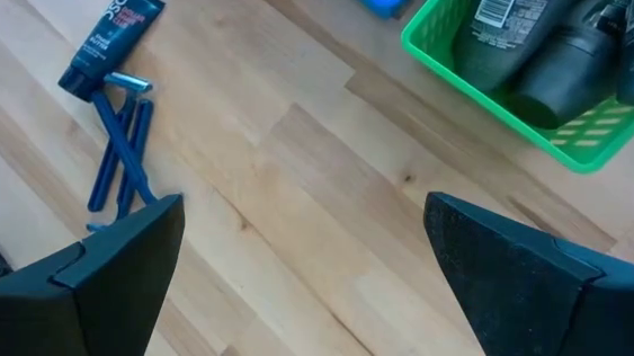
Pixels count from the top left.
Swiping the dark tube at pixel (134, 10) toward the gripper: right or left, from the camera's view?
Right
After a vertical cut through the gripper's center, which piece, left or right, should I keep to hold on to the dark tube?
Left
